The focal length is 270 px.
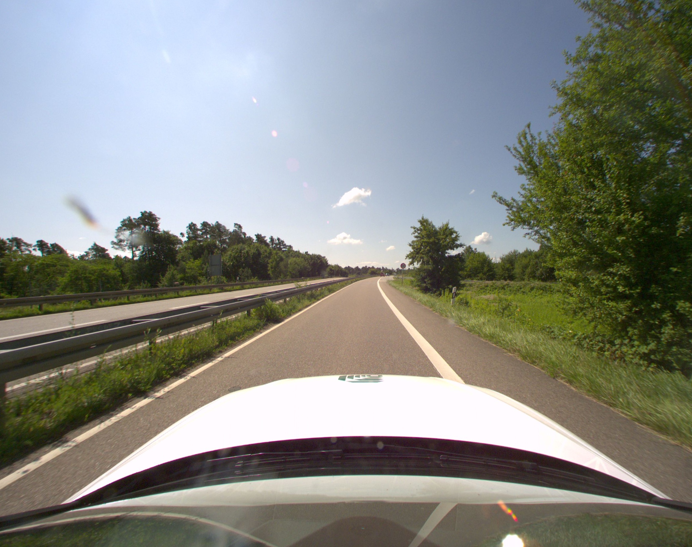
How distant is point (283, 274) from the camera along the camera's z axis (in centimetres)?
5202

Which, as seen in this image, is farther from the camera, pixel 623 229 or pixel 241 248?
pixel 241 248

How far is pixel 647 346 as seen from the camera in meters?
3.93

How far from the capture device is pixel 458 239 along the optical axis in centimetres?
1989

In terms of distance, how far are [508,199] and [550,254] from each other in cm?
185

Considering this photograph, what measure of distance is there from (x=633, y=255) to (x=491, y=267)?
62239mm

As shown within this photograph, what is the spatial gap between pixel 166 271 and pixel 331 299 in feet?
192

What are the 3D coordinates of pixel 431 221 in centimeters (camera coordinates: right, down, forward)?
(722, -428, 2232)

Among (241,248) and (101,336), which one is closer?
(101,336)

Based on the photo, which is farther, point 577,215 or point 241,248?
point 241,248

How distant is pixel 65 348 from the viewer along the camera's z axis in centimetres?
331

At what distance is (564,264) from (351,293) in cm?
1509

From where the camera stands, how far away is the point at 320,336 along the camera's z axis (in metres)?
6.59

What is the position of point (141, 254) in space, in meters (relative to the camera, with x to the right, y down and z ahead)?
(-50.79, -4.58, 69.67)

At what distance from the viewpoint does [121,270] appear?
6396cm

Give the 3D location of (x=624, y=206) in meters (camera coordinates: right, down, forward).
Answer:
(4.51, -1.07, 4.17)

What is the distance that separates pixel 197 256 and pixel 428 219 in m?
74.8

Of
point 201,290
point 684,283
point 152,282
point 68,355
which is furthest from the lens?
point 152,282

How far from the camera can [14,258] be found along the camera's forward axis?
7264 cm

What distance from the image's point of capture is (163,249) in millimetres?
71981

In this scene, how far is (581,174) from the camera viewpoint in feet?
15.8

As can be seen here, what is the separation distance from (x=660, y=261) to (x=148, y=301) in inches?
817

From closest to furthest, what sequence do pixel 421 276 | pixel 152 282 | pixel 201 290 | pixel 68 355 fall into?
pixel 68 355 < pixel 421 276 < pixel 201 290 < pixel 152 282
